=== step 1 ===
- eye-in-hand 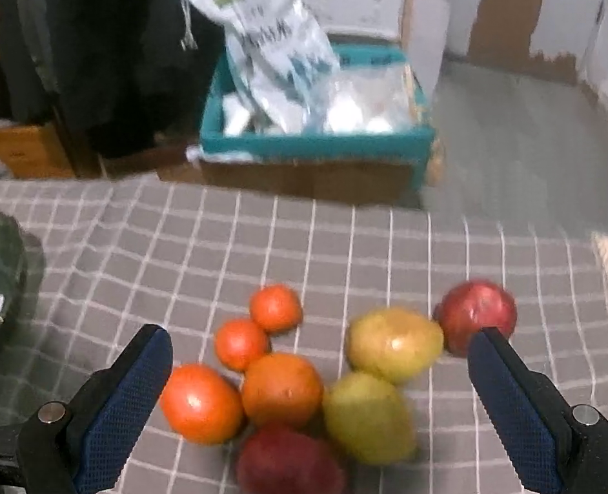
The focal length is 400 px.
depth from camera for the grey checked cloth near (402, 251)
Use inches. 15.4
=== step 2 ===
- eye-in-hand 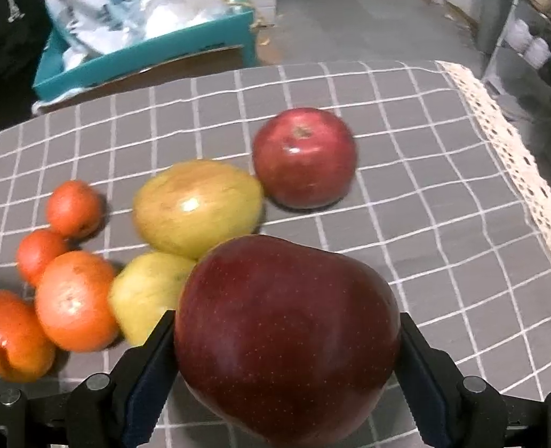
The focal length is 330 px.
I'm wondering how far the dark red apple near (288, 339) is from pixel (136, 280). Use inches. 4.3
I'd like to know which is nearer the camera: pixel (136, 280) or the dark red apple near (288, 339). dark red apple near (288, 339)
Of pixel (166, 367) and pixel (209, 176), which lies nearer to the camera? pixel (166, 367)
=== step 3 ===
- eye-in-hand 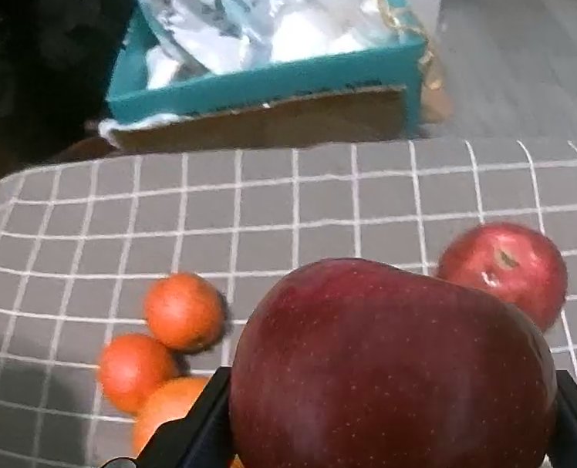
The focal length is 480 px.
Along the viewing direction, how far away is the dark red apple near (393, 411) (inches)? 2.8
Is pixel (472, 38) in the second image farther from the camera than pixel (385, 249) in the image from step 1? yes
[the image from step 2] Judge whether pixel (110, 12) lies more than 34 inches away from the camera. no
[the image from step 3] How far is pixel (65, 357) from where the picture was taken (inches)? 11.1
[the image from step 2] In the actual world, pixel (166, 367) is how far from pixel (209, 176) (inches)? 4.6
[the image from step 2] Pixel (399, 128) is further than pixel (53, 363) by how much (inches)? 3.2
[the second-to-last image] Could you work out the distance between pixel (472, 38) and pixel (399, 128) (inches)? 51.7
